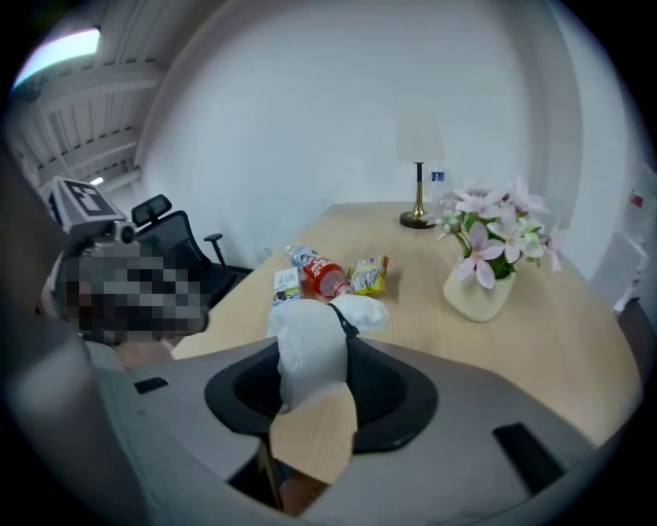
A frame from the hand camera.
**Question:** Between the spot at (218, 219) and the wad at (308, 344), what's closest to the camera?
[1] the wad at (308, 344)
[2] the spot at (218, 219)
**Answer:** 1

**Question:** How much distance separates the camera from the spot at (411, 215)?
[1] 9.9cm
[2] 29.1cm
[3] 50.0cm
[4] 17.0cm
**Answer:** 3

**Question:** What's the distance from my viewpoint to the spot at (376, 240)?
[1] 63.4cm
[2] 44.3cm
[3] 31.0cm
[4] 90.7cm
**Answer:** 2

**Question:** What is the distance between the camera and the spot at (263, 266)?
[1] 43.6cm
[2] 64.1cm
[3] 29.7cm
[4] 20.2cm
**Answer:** 1

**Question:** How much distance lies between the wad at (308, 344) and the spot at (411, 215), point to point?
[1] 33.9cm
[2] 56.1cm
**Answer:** 2

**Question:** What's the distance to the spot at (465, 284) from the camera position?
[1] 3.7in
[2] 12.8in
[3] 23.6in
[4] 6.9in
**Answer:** 4

